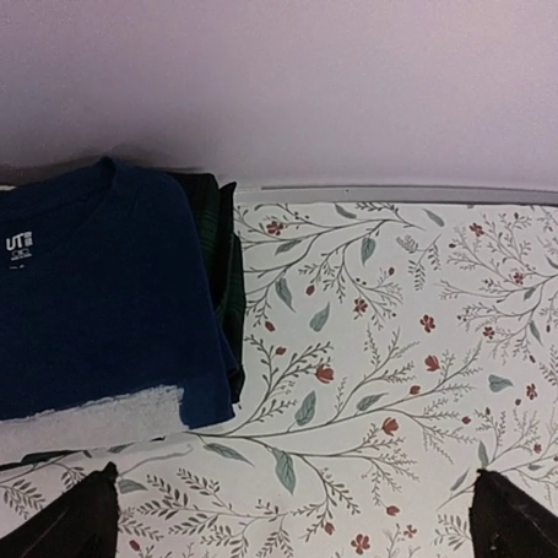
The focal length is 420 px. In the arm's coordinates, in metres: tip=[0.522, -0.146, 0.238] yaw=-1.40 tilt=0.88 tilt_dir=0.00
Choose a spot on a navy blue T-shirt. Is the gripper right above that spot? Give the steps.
Navy blue T-shirt: pixel (58, 293)
Where the gripper would land: (234, 475)
Gap right in the picture ≈ -0.126 m
Gap up in the picture ≈ 0.105 m
Picture right, in the arm's axes = (cos(yaw), sin(yaw)) = (cos(-1.40), sin(-1.40)) = (0.170, -0.985)
Picture up, in the arm's axes = (-sin(yaw), cos(yaw)) = (0.985, 0.170)
Move = gap right × picture right + gap up × picture up = -0.126 × (0.170, -0.985) + 0.105 × (0.985, 0.170) = (0.082, 0.142) m
Goal = tip + move = (0.522, -0.146) + (0.082, 0.142) = (0.604, -0.004) m
Length of the move = √(0.082² + 0.142²) = 0.164 m
Lined up (within 0.02 m)? 0.164 ≥ 0.02, so no
